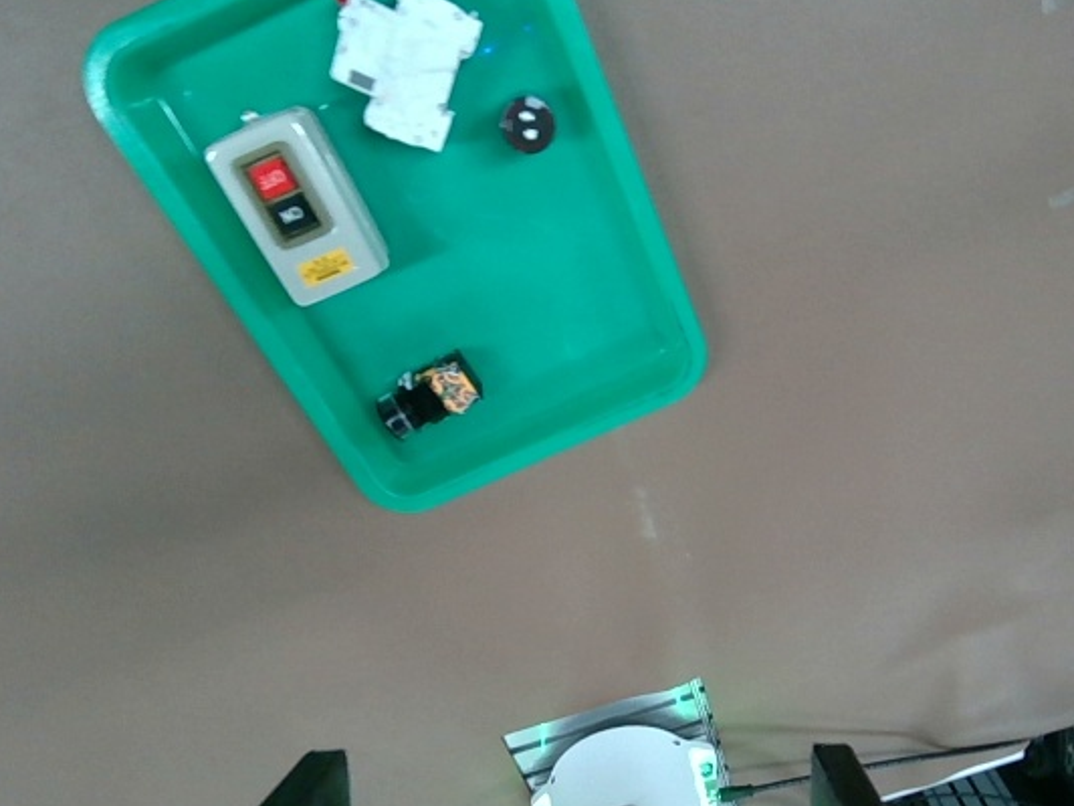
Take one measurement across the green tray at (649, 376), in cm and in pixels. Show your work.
Actual size ~ 26.4 cm
Opposite edges: (218, 287), (619, 111)
Size in pixels = sqrt((619 - 218)**2 + (287 - 111)**2) = 438 px
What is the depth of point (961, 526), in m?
0.687
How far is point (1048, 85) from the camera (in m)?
0.514
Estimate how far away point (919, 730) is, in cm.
81.5
